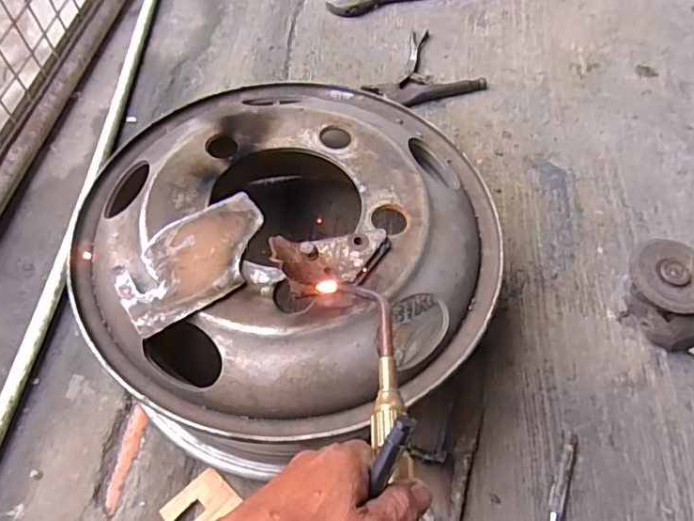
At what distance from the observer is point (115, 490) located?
1.873 feet

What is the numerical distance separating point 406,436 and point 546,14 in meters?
1.00

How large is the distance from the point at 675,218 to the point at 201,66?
801 millimetres

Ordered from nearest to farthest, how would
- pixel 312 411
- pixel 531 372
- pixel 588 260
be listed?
pixel 312 411
pixel 531 372
pixel 588 260

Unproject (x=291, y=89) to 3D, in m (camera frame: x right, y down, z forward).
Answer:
(-0.071, -0.217, 0.682)

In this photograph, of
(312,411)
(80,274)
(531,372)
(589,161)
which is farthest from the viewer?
(589,161)

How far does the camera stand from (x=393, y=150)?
0.57 metres

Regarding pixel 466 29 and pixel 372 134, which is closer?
pixel 372 134

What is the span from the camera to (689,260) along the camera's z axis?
635mm

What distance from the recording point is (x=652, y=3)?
1070mm

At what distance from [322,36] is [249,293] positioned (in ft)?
2.32

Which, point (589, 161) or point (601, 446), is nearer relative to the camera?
point (601, 446)

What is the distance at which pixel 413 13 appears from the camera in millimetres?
1046

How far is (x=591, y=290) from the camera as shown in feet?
2.40

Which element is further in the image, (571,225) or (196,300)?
(571,225)

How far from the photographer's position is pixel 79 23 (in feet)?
3.09

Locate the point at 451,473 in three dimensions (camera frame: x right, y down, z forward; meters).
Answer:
(0.113, 0.232, 0.592)

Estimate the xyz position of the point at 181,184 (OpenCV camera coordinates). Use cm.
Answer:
(-16.7, -7.6, 53.4)

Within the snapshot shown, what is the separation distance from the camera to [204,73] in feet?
3.08

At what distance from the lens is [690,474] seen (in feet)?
2.00

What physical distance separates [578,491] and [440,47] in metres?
0.76

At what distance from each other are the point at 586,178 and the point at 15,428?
84.8 centimetres

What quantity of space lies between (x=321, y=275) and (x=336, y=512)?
232mm
